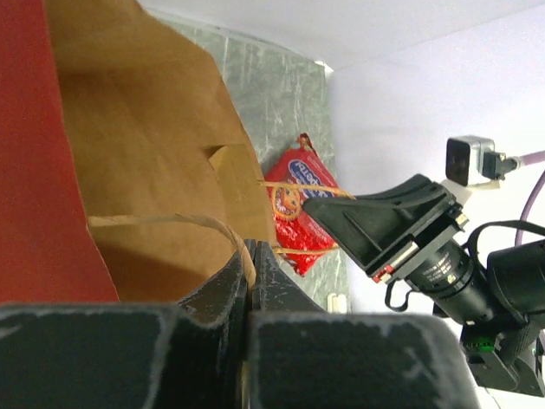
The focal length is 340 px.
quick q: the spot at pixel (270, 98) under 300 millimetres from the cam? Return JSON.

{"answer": false}

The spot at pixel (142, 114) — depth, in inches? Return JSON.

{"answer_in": 7.8}

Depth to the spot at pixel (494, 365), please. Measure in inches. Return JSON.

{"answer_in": 11.9}

